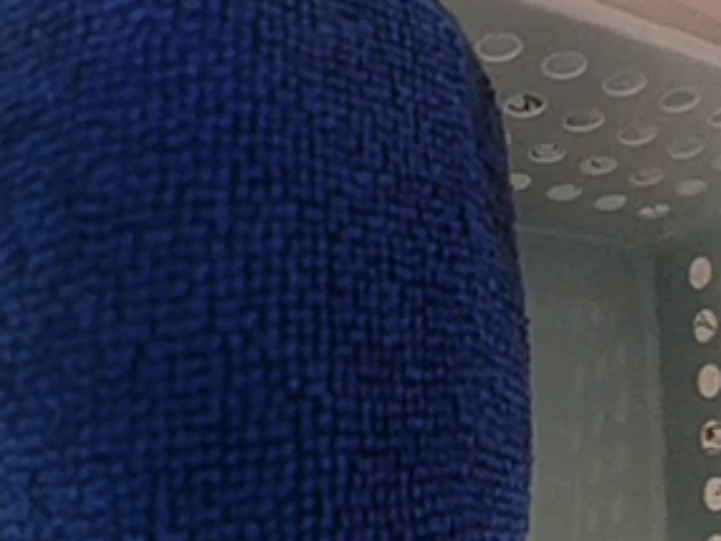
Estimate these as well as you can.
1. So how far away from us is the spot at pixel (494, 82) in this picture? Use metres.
0.169 m
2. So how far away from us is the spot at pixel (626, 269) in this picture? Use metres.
0.236 m
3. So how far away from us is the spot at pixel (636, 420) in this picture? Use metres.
0.224 m
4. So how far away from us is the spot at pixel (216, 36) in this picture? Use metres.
0.055 m
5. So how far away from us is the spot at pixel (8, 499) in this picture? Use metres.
0.050 m
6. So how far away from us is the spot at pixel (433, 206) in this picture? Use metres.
0.063 m
